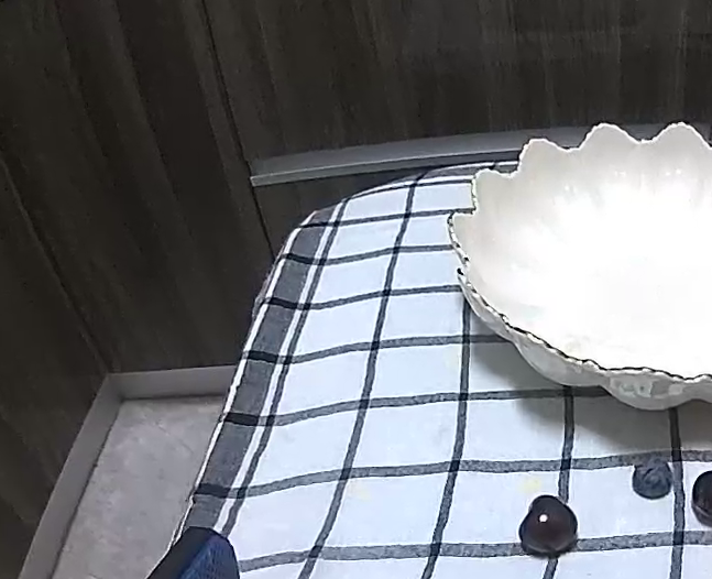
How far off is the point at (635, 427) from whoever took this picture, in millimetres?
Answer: 353
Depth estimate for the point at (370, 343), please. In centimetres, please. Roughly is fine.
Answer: 46
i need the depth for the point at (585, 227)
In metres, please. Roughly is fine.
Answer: 0.50
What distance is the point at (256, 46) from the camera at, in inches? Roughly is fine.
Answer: 30
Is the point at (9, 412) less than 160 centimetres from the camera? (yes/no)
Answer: yes
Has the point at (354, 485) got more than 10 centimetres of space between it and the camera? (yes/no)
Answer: yes
